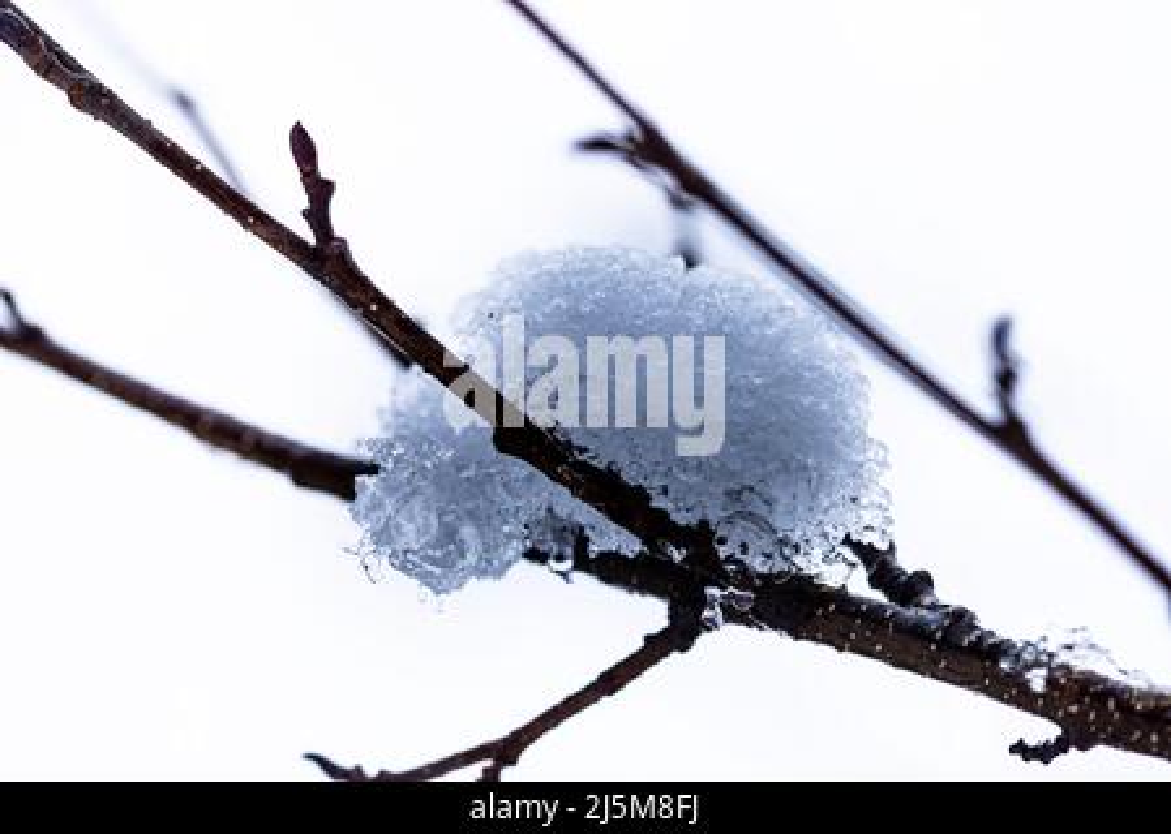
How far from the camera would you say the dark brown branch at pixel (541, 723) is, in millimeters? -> Approx. 200 millimeters.
